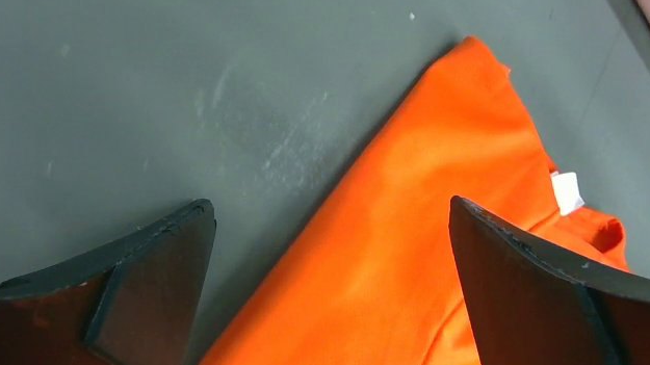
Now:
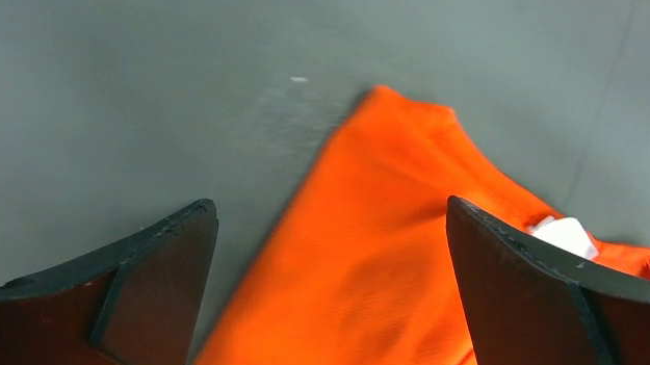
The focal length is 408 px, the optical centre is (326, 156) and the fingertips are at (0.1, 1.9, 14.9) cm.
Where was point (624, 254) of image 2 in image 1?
[591, 216]
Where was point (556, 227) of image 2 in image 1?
[560, 179]
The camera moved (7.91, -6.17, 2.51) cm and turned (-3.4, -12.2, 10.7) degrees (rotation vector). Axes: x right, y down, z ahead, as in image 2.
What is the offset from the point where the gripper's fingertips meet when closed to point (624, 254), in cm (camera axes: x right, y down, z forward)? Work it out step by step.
Same point in image 1: (591, 216)
Lens distortion: small
Corrected for the turn = (591, 216) rotated by (3.4, 12.2, -10.7) degrees = (741, 132)
Parallax in y = 132 - 254 = -122 px
Pixels from centre = 132 - 156 = -24 px
Depth = (focal length * move down - pixels from centre * move ahead) / parallax = (408 * (-6.17) - (-24) * 2.51) / (-122) = (-2517.36 - (-60.24)) / (-122) = -2457.12 / (-122) = 20.1 cm
Right of the camera ≈ 14.9 cm
Down from the camera ≈ 4.9 cm
From the fingertips = (right, down, depth) - fingertips = (14.9, 4.9, 20.1) - (0.1, 1.9, 14.9) = (14.8, 3.0, 5.2) cm
If I closed now, would that point be between the fingertips? no
